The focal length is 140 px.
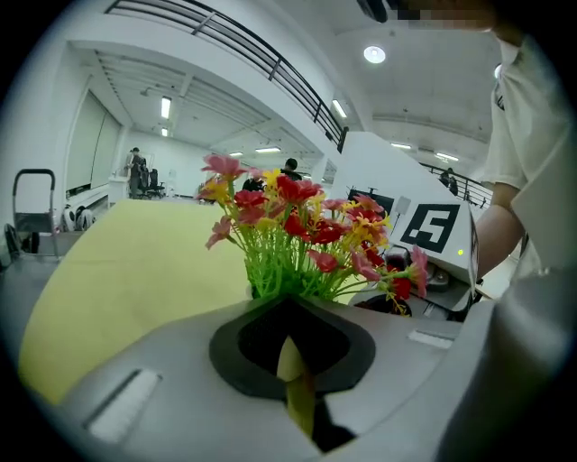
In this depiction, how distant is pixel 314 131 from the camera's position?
2.824 m

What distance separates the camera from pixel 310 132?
2.775 m

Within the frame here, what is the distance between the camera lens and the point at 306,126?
2.630m

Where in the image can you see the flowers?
[288,226]

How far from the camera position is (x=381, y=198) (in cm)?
310.5

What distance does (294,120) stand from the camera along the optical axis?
235.2 centimetres
